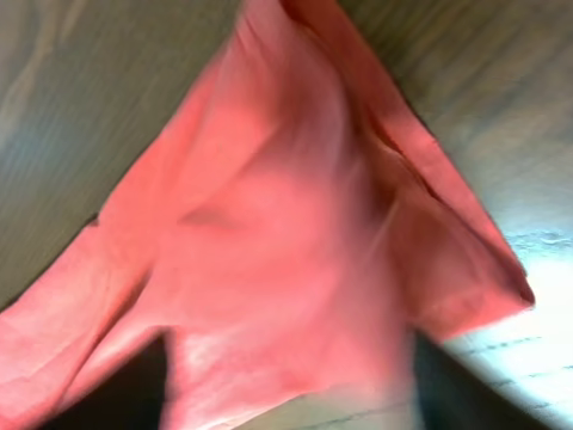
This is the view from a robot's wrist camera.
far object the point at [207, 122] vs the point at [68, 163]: the point at [68, 163]
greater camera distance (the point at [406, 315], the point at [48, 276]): the point at [48, 276]
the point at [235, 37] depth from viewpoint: 16.0 cm
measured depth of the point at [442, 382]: 7.1 cm
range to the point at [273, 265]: 18.8 cm
